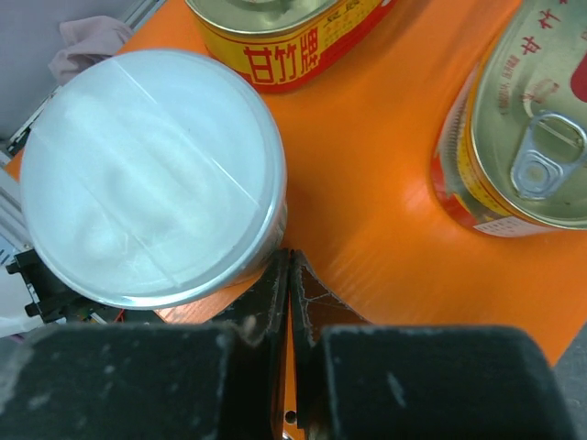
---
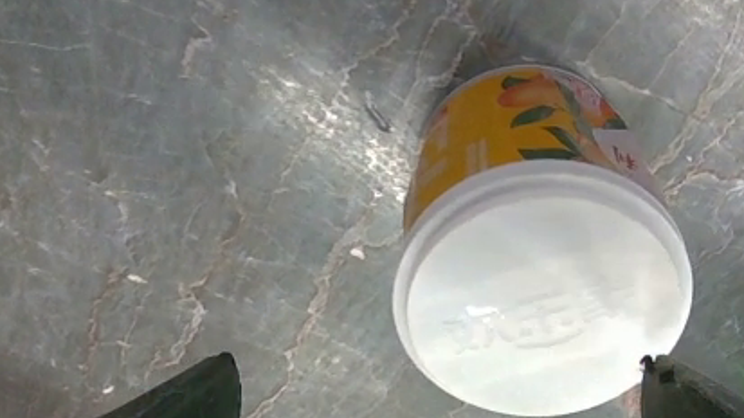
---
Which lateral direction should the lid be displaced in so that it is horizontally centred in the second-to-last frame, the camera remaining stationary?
Right.
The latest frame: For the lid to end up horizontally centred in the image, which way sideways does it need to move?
Left.
